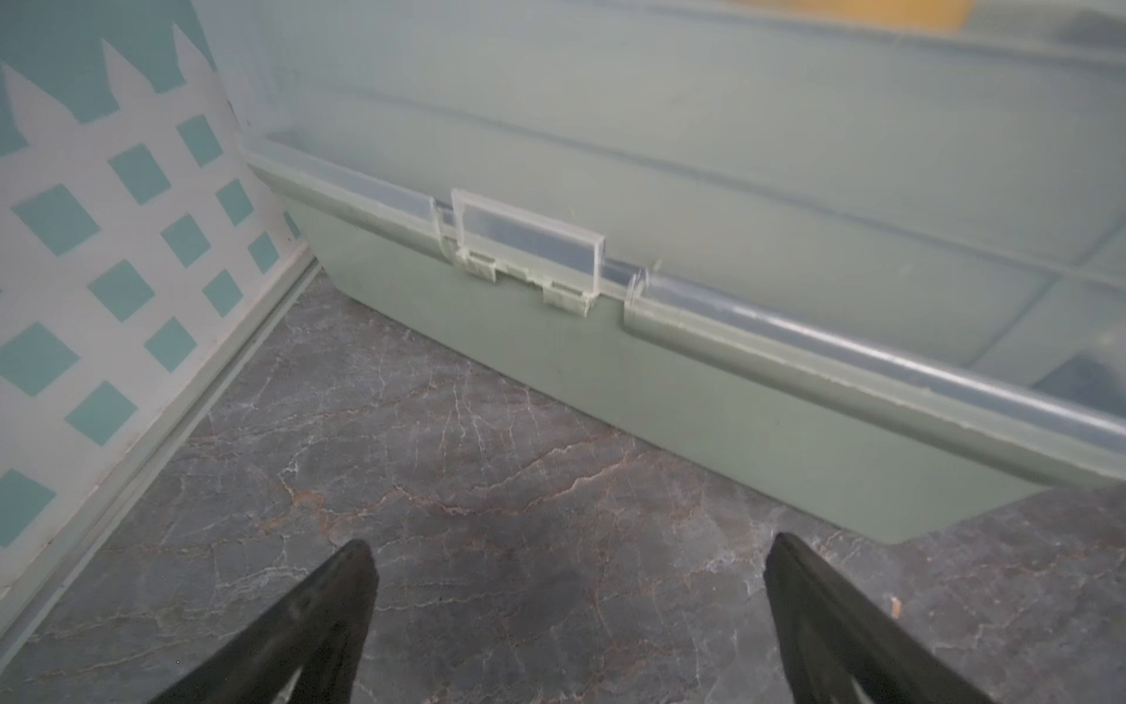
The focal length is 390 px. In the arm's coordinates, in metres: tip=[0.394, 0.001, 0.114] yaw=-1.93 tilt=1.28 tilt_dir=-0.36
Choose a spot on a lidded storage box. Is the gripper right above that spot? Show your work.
Lidded storage box: at (731, 395)
Going straight down, the gripper lands at: (561, 659)
Offset right in the image: about 0.071 m
Offset up in the image: about 0.073 m
Image right, in the arm's axes = (cos(yaw), sin(yaw)) = (cos(-1.93), sin(-1.93)) = (-0.352, -0.936)
Image up, in the arm's axes = (-sin(yaw), cos(yaw)) = (0.936, -0.352)
Move = offset right * image right + offset up * image up = 0.071 * (-0.352, -0.936) + 0.073 * (0.936, -0.352) = (0.043, -0.092) m
Target = tip + move = (0.394, 0.001) + (0.043, -0.092) = (0.437, -0.091) m
Length of the move = sqrt(0.043^2 + (-0.092)^2) = 0.102 m
Lined up (within 0.02 m)? 0.102 >= 0.02, so no
